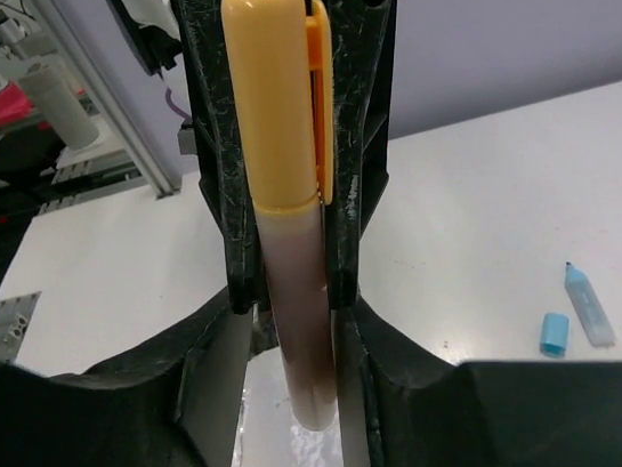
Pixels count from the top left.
Q: Please compare the spot at pixel (25,242) and the spot at pixel (187,413) and say which is nearer to the camera.
A: the spot at pixel (187,413)
Q: How distant is the spot at pixel (25,242) from the spot at pixel (326,147)? Report lengths in millimetres.
A: 920 mm
Q: the depth at the spot at pixel (479,191)? Report lengths in millimetres.
A: 643 mm
